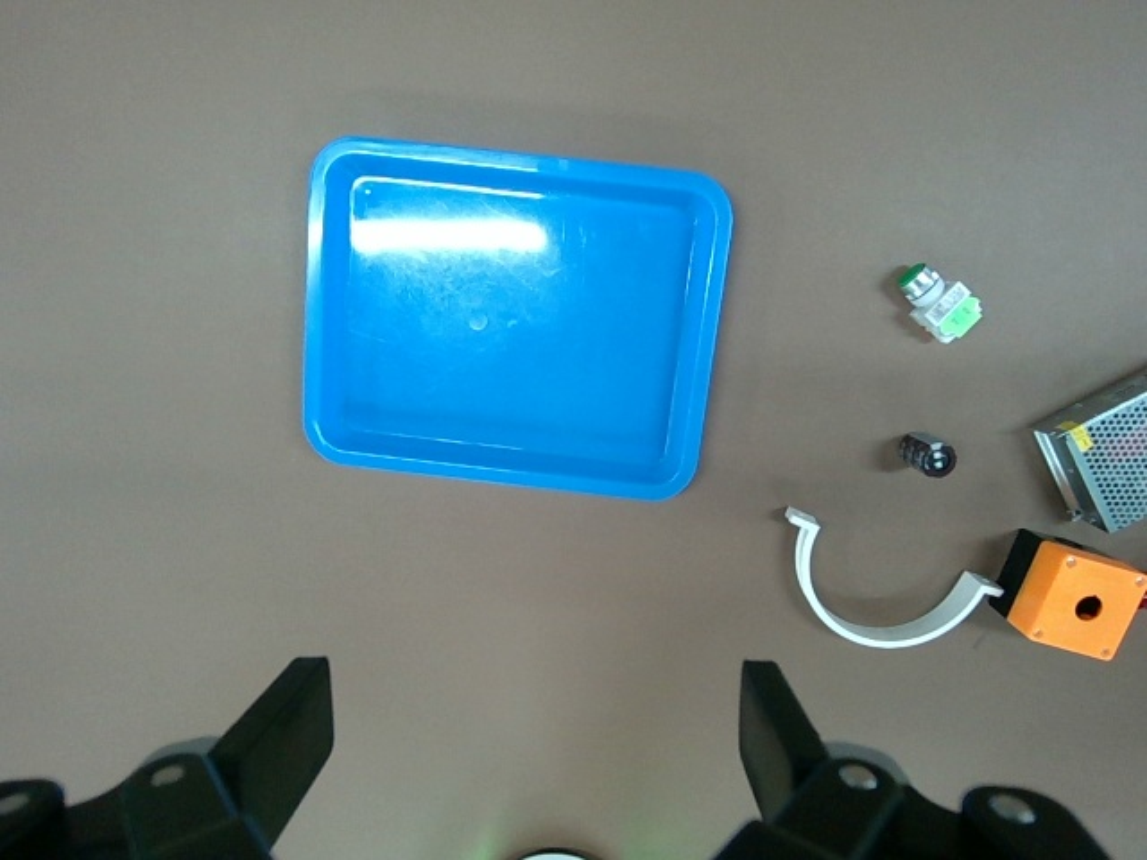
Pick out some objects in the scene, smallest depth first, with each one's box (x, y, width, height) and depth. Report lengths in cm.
green and white connector: [898, 263, 84, 81]; 54.1 cm
metal power supply: [1032, 373, 115, 159]; 55.1 cm
small black cylinder: [898, 432, 59, 46]; 55.4 cm
orange and black box: [989, 529, 158, 132]; 55.4 cm
blue plastic tray: [303, 138, 430, 362]; 58.5 cm
white curved plastic part: [785, 507, 219, 142]; 60.3 cm

